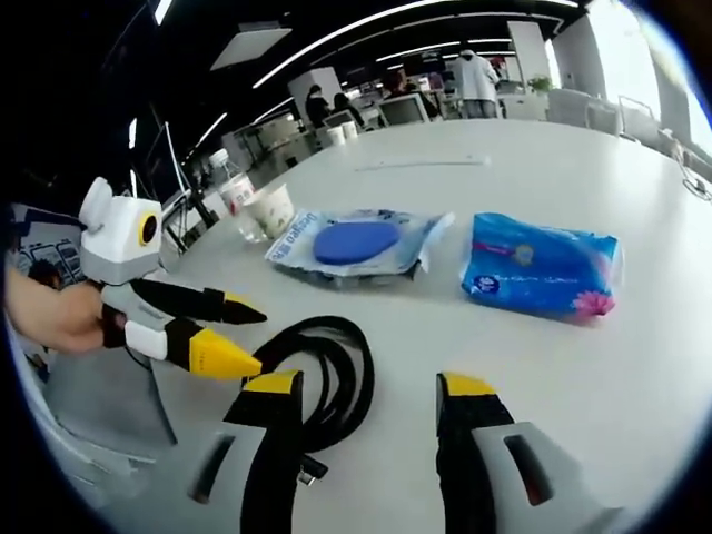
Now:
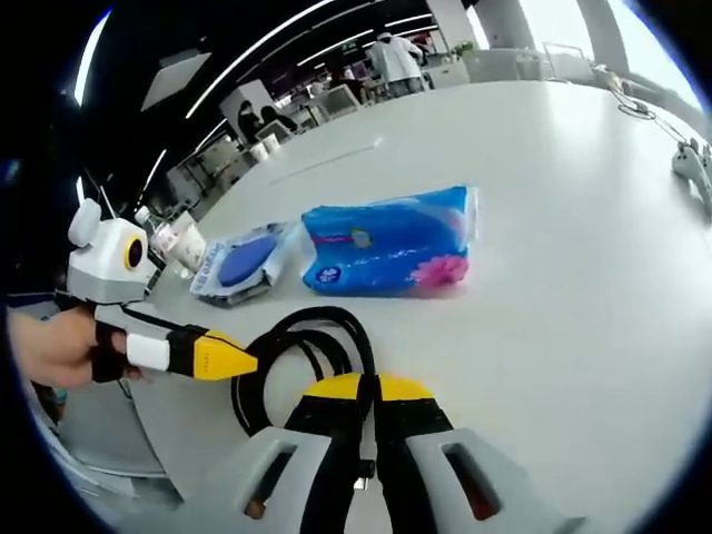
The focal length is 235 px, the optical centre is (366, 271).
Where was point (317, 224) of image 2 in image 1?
[488, 230]
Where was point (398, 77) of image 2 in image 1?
[473, 96]
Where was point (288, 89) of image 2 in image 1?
[359, 83]
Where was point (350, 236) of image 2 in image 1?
[514, 251]
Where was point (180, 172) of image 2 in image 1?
[235, 139]
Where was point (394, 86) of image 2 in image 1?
[468, 104]
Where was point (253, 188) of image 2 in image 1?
[333, 170]
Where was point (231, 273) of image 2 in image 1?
[335, 250]
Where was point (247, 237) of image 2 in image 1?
[351, 216]
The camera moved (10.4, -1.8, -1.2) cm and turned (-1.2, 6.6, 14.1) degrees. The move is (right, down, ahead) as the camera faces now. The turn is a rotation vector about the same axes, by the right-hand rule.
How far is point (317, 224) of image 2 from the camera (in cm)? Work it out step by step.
Same point in image 1: (488, 230)
Lens distortion: too large to triangulate
Estimated depth: about 18.6 cm
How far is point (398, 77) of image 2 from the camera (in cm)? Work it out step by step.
Same point in image 1: (473, 96)
Lens distortion: too large to triangulate
Estimated depth: about 188.5 cm
